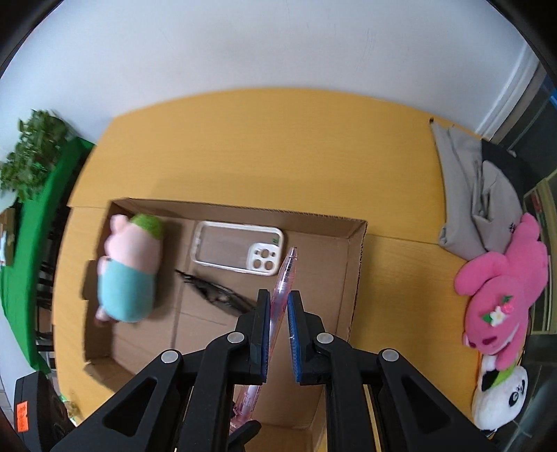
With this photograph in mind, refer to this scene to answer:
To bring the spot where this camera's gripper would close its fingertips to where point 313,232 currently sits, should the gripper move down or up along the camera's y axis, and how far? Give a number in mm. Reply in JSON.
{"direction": "up", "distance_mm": 48}

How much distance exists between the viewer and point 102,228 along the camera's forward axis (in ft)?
1.024

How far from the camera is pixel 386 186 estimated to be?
0.352 m

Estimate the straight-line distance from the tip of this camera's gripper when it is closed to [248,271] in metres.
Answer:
0.206

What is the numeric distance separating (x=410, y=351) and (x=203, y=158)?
21.51 inches

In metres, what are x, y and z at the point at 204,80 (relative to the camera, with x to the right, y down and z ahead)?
(-0.205, -0.454, 0.462)

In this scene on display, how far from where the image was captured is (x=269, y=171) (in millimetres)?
390

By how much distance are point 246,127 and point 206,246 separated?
28.4 cm

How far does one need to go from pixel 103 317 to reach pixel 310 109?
0.599 m

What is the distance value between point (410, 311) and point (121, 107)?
1.028 m

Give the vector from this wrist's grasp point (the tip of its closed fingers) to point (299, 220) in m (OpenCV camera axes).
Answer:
(0.031, -0.062, 0.166)

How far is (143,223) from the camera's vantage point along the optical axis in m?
0.302

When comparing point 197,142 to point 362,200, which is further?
point 197,142

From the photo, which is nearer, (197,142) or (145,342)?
(145,342)

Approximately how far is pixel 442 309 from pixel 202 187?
0.509 meters

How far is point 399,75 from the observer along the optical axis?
35.0 centimetres

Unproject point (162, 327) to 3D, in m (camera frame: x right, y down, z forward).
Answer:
(-0.203, 0.158, 0.323)

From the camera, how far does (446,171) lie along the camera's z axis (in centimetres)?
31.7

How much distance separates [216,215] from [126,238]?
15.6cm

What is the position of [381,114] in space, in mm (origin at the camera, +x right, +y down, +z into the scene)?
(253, -299, 405)

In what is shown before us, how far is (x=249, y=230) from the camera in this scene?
0.347m

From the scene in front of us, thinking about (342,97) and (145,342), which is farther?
(342,97)

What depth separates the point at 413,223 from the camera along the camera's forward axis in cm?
32.6

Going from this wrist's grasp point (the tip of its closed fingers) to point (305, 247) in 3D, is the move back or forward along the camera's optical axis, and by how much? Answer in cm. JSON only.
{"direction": "forward", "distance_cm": 20.3}

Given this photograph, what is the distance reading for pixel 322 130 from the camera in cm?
40.6
